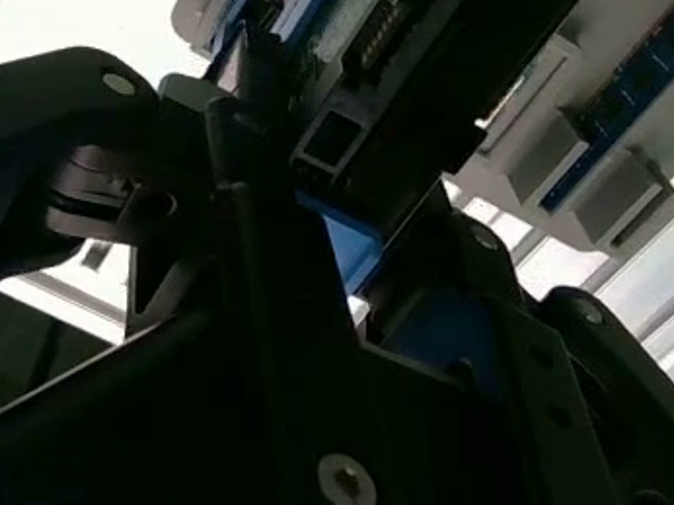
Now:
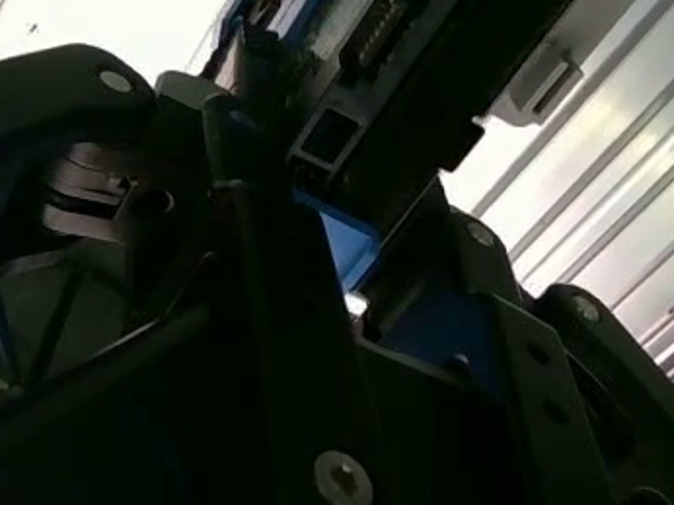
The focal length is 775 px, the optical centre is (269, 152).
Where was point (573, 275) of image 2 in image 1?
hidden
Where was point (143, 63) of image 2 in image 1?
hidden
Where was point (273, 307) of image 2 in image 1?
on the gripper
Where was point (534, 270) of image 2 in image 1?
hidden
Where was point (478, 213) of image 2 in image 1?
hidden
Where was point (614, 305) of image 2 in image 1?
out of view
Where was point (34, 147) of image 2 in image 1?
on the gripper
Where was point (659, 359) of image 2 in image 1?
out of view
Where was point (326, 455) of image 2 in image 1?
on the gripper
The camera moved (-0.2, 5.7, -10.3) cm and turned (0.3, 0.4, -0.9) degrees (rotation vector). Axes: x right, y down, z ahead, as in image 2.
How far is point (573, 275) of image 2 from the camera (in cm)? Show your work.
Match in image 1: hidden, so can't triangulate
Depth by eye ≈ 49.4 cm
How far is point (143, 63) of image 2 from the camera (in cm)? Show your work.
Match in image 1: hidden, so can't triangulate
Depth by eye ≈ 43.1 cm
